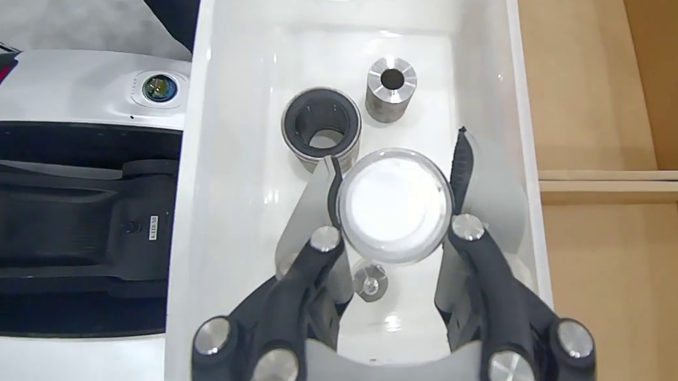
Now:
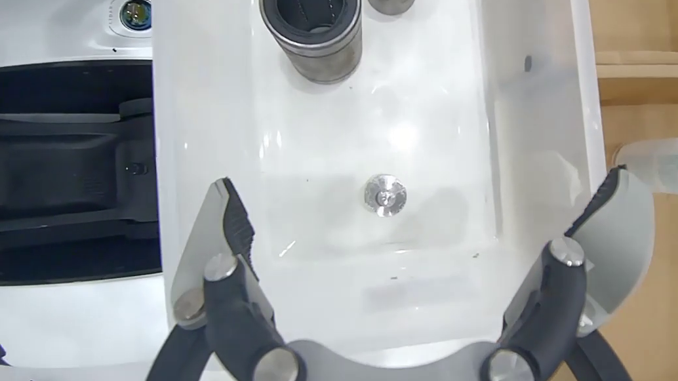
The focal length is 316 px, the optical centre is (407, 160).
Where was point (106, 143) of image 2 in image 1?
[105, 199]
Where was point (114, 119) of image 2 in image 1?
[116, 176]
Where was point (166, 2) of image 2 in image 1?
[210, 125]
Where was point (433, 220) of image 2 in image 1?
[410, 303]
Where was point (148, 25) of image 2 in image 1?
[168, 98]
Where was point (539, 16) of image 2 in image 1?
[501, 141]
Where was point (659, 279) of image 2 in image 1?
[619, 366]
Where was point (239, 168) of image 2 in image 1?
[241, 248]
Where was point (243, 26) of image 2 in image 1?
[261, 126]
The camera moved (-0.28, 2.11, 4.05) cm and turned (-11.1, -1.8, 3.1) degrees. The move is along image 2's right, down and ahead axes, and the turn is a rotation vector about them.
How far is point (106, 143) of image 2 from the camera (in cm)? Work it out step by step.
Match in image 1: (105, 199)
Lens distortion: too large to triangulate
Depth by eye ~ 48.8 cm
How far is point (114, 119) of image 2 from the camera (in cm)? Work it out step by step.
Match in image 1: (116, 176)
Lens distortion: too large to triangulate
Depth by eye ~ 52.3 cm
